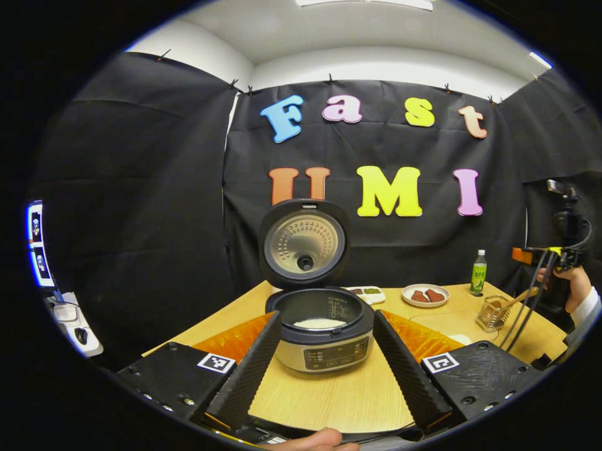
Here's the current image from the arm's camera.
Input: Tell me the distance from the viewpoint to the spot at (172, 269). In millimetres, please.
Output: 866 mm
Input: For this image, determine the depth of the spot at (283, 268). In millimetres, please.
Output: 511 mm
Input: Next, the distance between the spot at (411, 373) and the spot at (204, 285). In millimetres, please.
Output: 1169 mm
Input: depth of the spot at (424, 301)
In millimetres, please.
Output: 602 mm
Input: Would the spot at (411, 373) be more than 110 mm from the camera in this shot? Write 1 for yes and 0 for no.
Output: 0
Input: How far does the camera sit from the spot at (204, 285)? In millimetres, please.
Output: 1005 mm
